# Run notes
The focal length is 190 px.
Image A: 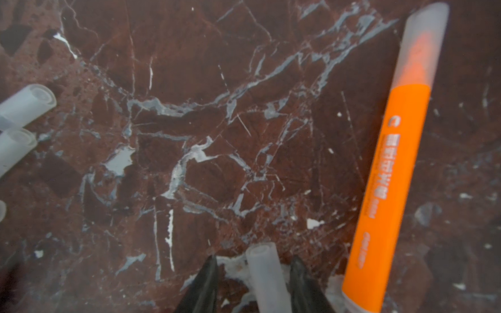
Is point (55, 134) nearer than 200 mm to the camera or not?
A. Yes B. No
A

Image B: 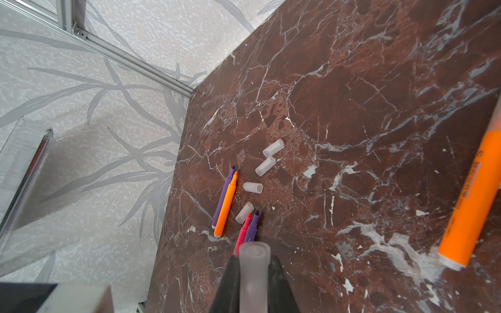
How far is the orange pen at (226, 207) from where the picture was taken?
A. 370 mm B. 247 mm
A

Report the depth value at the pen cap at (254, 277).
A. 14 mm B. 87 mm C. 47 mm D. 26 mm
B

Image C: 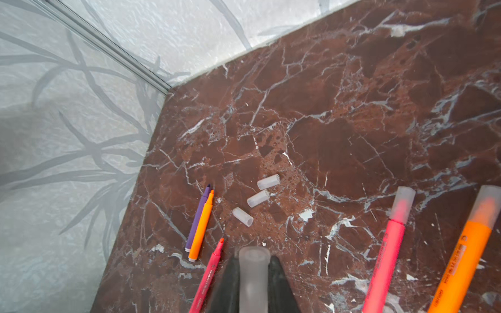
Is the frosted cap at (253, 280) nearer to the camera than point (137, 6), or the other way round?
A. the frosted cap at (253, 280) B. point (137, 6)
A

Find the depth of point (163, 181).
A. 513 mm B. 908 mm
A

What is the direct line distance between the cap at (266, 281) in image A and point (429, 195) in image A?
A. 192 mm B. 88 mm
B

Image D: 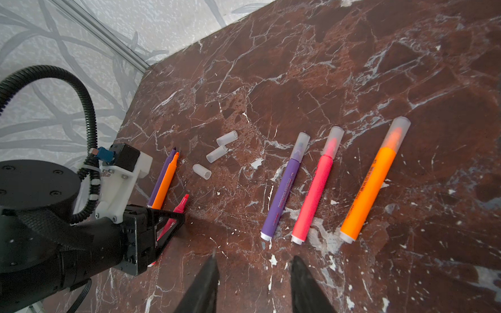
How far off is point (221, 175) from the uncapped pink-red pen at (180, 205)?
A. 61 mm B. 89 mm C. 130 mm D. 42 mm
B

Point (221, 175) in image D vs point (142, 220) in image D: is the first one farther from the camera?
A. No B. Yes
B

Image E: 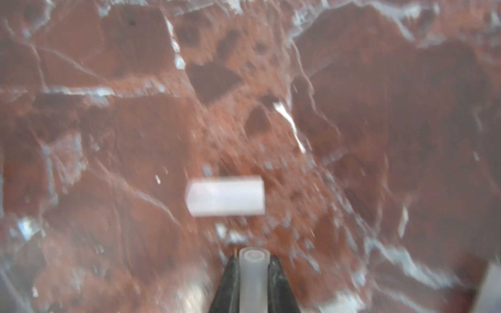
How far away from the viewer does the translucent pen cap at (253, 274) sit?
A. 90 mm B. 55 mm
A

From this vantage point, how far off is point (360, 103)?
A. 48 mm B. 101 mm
B

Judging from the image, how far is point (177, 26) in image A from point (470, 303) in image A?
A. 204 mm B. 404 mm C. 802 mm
A

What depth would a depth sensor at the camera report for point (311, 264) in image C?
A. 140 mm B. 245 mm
B

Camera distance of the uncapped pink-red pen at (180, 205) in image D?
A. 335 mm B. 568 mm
A

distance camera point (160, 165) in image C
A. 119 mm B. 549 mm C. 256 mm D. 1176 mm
B

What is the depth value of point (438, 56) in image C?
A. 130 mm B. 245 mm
B

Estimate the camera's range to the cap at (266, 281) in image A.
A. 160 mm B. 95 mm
B

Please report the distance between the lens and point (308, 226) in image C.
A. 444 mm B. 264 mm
B

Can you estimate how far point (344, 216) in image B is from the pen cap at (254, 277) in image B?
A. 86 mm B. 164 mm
B

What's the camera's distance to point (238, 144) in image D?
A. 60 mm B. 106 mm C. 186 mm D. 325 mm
D

